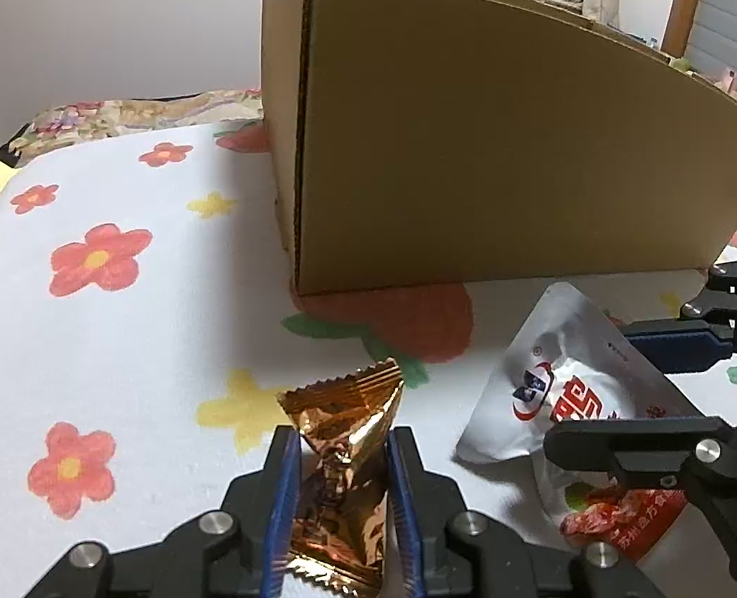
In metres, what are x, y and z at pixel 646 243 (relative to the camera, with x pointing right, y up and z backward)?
(0.156, 0.033, -0.207)

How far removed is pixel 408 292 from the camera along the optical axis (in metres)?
0.186

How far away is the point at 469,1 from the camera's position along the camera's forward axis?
0.099 m

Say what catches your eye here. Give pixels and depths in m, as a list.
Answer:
- cardboard box [492, 155]: 0.144 m
- floral bed cover [123, 353]: 0.144 m
- bronze candy wrapper [340, 488]: 0.098 m

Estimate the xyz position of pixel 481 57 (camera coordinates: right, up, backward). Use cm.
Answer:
(3.5, 7.3, -11.4)

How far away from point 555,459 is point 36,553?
0.160m

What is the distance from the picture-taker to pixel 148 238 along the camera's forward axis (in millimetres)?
192

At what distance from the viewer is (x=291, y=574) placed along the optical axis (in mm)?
100

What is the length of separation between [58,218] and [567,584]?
26.9 centimetres

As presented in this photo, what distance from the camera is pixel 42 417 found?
0.387 ft

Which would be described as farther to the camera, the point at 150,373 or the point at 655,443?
the point at 150,373

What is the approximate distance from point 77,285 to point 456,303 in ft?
0.556

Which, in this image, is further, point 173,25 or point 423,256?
point 173,25

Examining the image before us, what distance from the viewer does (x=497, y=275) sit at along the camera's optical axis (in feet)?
0.644

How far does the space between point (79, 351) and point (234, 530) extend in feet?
0.375

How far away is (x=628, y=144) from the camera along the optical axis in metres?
0.150

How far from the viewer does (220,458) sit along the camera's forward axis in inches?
4.82

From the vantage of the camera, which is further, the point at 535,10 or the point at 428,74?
the point at 535,10
